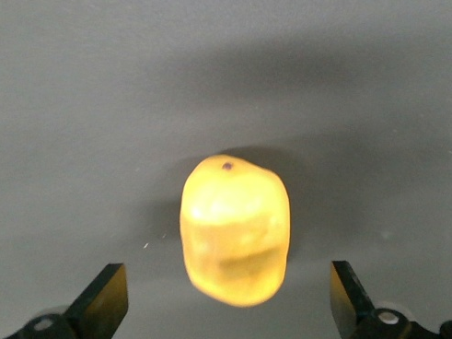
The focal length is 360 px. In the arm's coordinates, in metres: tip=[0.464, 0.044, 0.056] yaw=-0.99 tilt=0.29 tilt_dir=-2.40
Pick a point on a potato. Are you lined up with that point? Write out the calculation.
Potato: pixel (233, 231)
Where the gripper would land: (230, 255)
Error right in the image: about 0.002 m
Error up in the image: about 0.014 m
Image right, in the arm's axes = (cos(yaw), sin(yaw)) = (cos(-0.99), sin(-0.99)) = (0.549, -0.836)
Image up, in the arm's axes = (-sin(yaw), cos(yaw)) = (0.836, 0.549)
Move = error right * image right + error up * image up = 0.002 * (0.549, -0.836) + 0.014 * (0.836, 0.549) = (0.013, 0.006) m
New position = tip + move = (0.464, 0.044) + (0.013, 0.006) = (0.477, 0.050) m
Length of the move = sqrt(0.013^2 + 0.006^2) = 0.014 m
Lined up (within 0.02 m)? 0.014 < 0.02, so yes
